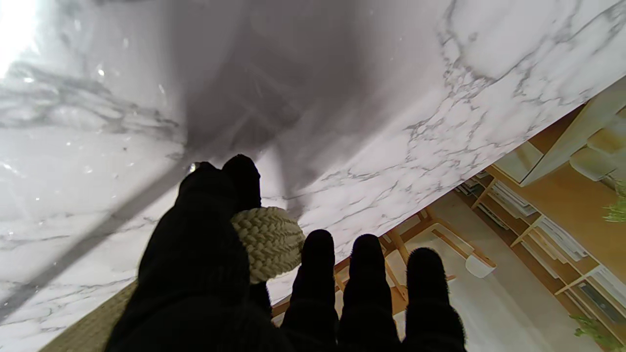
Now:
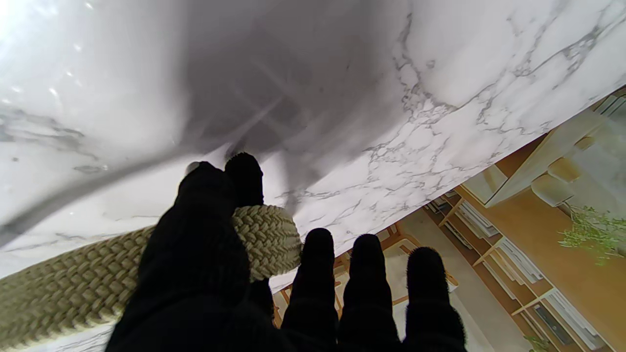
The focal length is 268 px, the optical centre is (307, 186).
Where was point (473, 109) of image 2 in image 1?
[512, 80]
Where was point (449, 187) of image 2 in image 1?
[484, 166]
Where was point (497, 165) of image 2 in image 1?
[530, 142]
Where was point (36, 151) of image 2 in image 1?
[140, 141]
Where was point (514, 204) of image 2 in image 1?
[551, 181]
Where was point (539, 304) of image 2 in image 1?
[584, 282]
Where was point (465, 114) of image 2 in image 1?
[503, 86]
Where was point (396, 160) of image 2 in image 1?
[434, 137]
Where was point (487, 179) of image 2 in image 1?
[520, 157]
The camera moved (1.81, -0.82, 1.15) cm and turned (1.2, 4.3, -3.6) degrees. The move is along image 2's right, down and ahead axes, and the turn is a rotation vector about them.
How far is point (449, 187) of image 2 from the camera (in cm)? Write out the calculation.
Same point in image 1: (484, 166)
Lens distortion: small
Corrected for the turn = (484, 166) rotated by (-1.2, -4.3, 3.6) degrees = (457, 182)
Parallax in x = 457 - 449 = 8 px, too small to triangulate
Depth by eye ≈ 38.8 cm
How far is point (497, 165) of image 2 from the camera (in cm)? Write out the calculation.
Same point in image 1: (530, 142)
Lens distortion: small
Corrected for the turn = (530, 142) rotated by (-1.2, -4.3, 3.6) degrees = (499, 163)
Parallax in x = 499 - 497 = 2 px, too small to triangulate
Depth by eye ≈ 69.5 cm
